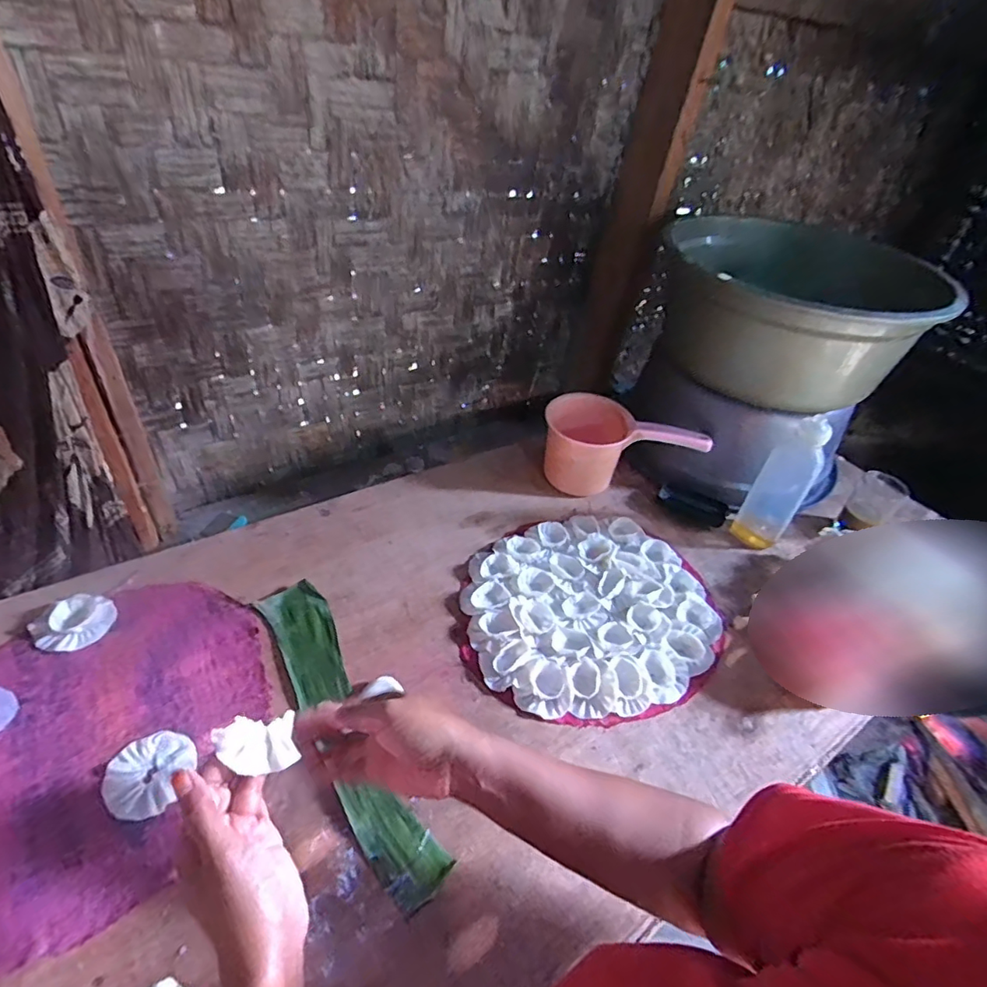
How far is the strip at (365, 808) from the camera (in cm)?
58.6
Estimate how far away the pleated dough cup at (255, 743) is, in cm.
39.8
